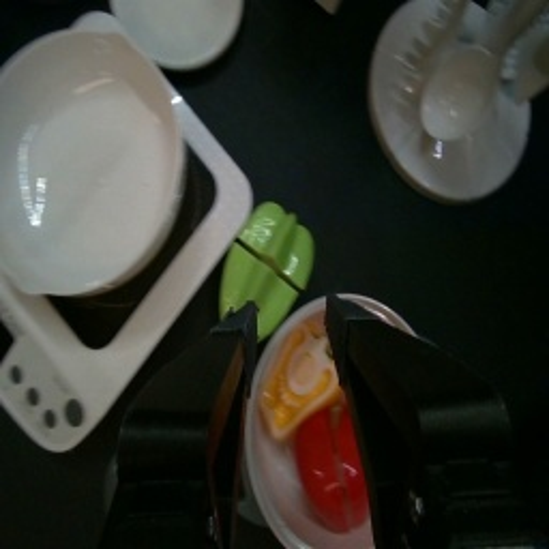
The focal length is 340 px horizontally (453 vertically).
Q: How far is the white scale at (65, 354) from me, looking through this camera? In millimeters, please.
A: 216
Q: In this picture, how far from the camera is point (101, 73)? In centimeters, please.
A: 23.0
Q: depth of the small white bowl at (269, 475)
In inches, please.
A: 8.3
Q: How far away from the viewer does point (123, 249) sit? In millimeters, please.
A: 221
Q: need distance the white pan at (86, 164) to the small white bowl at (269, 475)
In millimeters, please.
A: 198
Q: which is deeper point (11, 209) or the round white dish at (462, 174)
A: round white dish at (462, 174)
